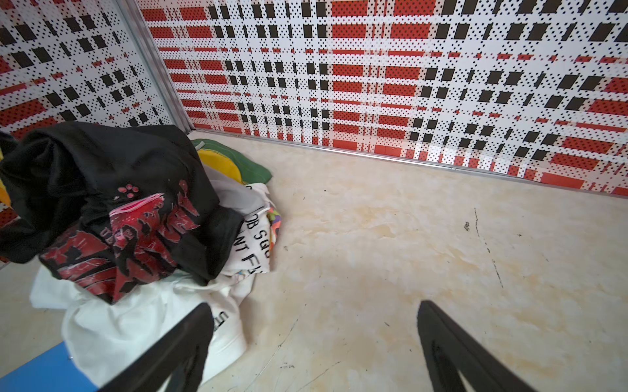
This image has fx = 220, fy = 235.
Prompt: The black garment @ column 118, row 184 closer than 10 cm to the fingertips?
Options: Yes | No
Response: No

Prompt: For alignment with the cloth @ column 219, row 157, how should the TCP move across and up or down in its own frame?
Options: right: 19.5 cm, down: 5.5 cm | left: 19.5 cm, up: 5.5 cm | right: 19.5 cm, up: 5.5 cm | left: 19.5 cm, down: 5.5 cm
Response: left: 19.5 cm, down: 5.5 cm

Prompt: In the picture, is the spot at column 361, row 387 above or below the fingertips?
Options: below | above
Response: below

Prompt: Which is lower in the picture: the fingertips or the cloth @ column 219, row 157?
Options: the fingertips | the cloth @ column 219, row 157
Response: the fingertips

